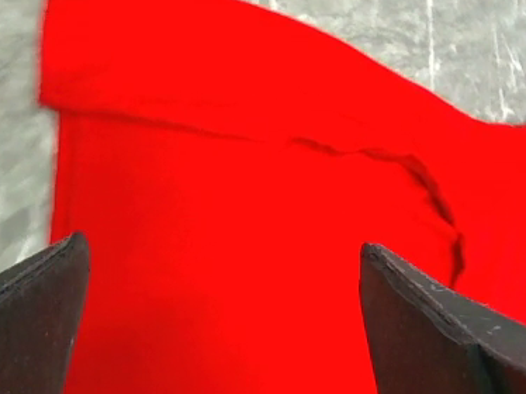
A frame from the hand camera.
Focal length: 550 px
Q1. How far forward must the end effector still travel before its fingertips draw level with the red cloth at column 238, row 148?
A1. 6.7 in

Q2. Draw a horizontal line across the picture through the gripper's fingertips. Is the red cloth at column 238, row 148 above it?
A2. yes

